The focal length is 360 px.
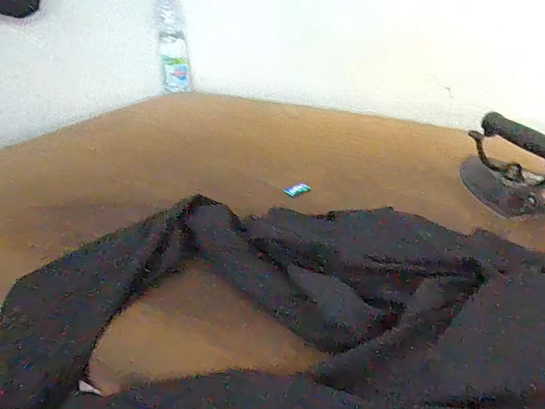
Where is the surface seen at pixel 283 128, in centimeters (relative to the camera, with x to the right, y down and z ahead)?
(2.9, -20.6, 97.6)

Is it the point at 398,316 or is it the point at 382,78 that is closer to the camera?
the point at 398,316

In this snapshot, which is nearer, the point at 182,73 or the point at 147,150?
the point at 147,150

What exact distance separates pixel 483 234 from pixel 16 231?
0.814 meters

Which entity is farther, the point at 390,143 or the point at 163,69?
the point at 163,69

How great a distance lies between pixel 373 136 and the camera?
85.5 centimetres

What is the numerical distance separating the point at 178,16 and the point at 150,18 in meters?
0.093

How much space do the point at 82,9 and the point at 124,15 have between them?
134mm

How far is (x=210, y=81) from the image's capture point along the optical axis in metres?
1.304

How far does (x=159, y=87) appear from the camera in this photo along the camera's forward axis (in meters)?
1.303

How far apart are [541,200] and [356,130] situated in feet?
1.471

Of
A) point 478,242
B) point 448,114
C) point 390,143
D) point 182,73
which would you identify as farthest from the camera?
point 182,73

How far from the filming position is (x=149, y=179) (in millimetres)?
909

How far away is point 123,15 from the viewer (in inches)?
42.68

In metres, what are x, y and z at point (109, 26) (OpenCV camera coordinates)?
(-0.484, -0.532, 1.077)

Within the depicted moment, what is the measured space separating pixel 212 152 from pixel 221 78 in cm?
41.7

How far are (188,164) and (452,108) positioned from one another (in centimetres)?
71.7

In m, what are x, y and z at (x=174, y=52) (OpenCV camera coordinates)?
(-0.337, -0.526, 1.247)

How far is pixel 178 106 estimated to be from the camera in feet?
3.124

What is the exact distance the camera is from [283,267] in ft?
1.369

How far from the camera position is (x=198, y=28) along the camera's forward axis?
4.023 ft

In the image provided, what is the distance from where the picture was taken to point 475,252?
1.454ft

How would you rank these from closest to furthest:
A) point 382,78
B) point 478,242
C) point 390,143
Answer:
point 478,242, point 390,143, point 382,78
